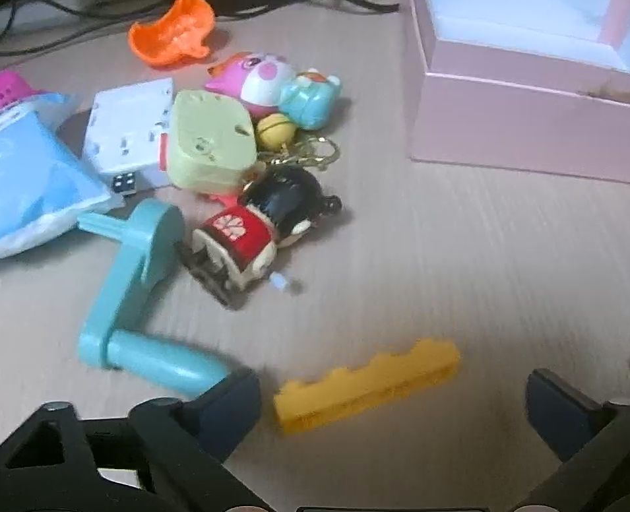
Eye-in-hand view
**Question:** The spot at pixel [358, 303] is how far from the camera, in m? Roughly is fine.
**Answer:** 0.19 m

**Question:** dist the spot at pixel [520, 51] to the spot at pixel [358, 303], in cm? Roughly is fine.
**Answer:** 13 cm

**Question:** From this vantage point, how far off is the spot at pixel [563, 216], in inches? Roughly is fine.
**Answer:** 9 in

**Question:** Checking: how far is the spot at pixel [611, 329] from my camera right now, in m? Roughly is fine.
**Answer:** 0.18 m

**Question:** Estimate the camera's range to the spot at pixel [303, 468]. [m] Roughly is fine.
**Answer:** 0.15 m

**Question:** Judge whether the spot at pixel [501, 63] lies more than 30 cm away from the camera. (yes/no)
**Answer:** no

